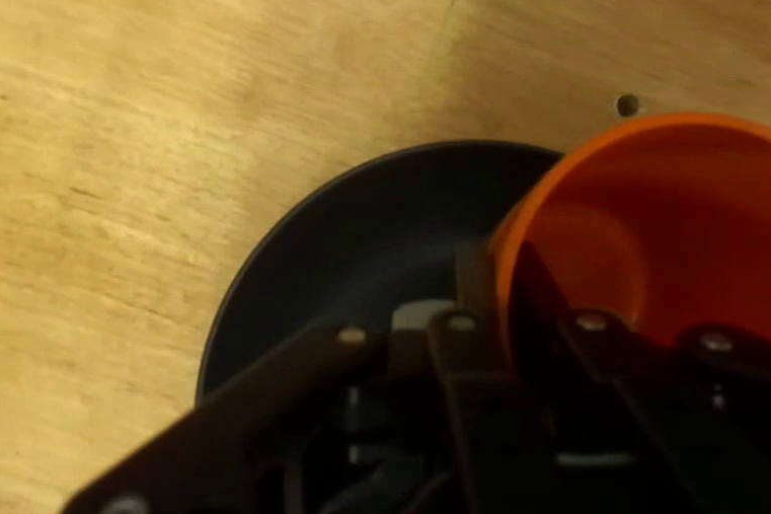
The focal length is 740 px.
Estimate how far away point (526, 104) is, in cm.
29.8
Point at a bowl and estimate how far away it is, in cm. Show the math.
Pixel: (345, 261)
Edge pixels: (209, 331), (558, 152)
Size in pixels = √((558 - 209)² + (331 - 152)²) = 392 px
Physical size ≈ 12.2 cm
Distance = focal length · physical size / size in pixels = 740 · 12.2 / 392 = 23.0 cm
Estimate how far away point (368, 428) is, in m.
0.120
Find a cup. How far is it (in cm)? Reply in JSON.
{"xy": [730, 211], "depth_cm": 18.2}
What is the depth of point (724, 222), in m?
0.186
